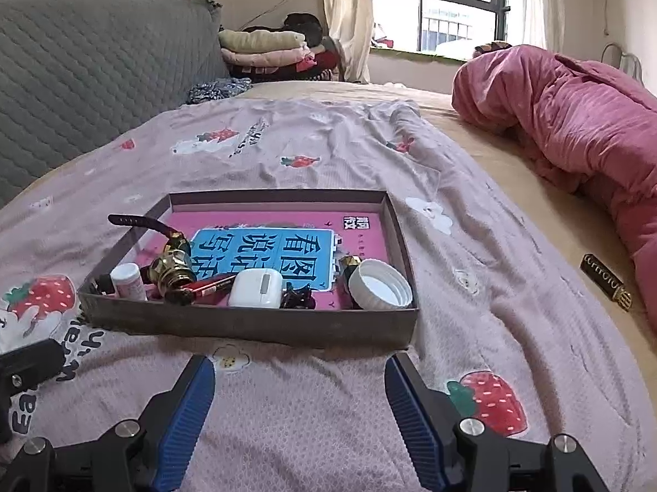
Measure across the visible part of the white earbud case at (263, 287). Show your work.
Physical span ≈ 4.3 cm
Opposite edges: (232, 286), (282, 289)
Span in pixels = √((282 - 232)² + (289 - 286)²) = 50 px
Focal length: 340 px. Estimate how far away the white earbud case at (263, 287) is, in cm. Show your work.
Depth = focal length × physical span / span in pixels = 340 × 4.3 / 50 = 29.2 cm
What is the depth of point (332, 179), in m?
0.535
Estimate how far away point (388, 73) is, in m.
2.487
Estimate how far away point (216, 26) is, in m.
1.496
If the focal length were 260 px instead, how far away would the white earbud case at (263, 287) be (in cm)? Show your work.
Depth = focal length × physical span / span in pixels = 260 × 4.3 / 50 = 22.4 cm
